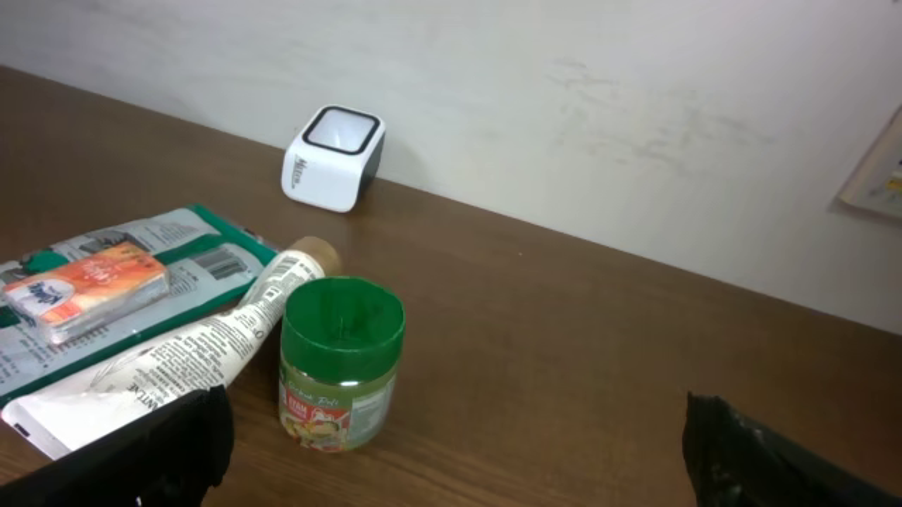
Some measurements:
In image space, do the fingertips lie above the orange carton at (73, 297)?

No

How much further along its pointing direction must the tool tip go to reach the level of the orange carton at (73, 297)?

167 millimeters

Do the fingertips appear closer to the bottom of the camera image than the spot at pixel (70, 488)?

No

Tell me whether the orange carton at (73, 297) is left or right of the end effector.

Left

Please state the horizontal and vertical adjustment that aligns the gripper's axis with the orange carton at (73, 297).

230 millimeters to the left / 70 millimeters down

